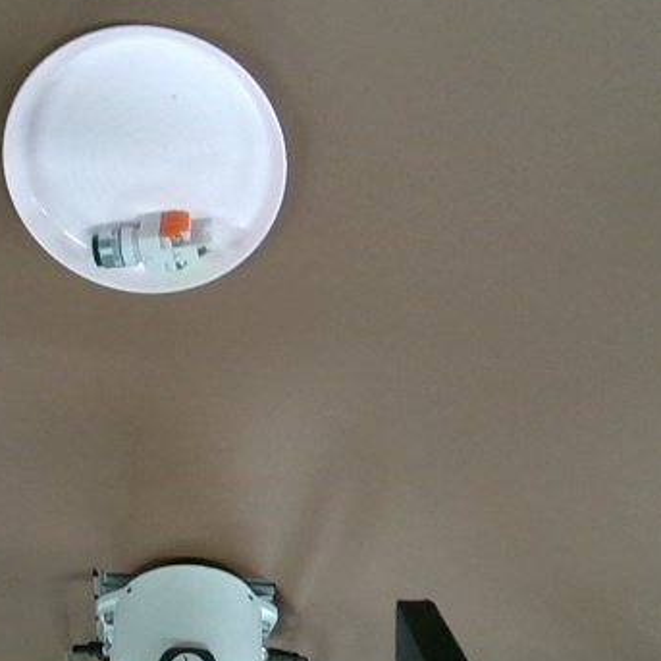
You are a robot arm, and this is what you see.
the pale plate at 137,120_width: 183 mm
